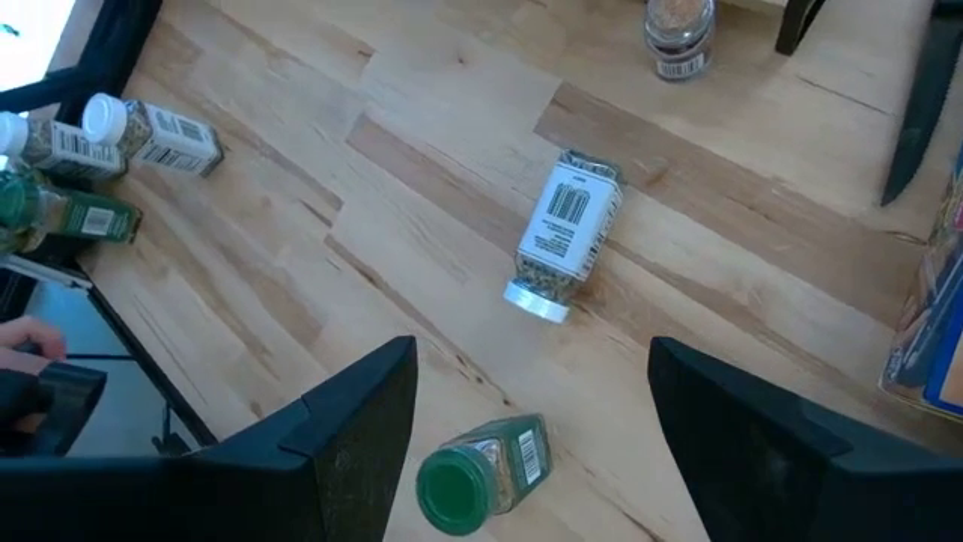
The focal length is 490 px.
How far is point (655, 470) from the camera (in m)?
0.315
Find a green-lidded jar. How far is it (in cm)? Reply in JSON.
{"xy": [482, 475], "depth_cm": 25.2}
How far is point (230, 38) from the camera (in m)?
0.524
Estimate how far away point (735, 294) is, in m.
0.305
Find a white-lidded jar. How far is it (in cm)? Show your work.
Location: (565, 235)
Edge pixels: (531, 312), (598, 160)
Size in pixels = √((598 - 531)² + (312 - 160)²) = 166 px
Real size ≈ 10.5 cm
Distance from the camera = focal length · real size / size in pixels = 490 · 10.5 / 166 = 31.0 cm
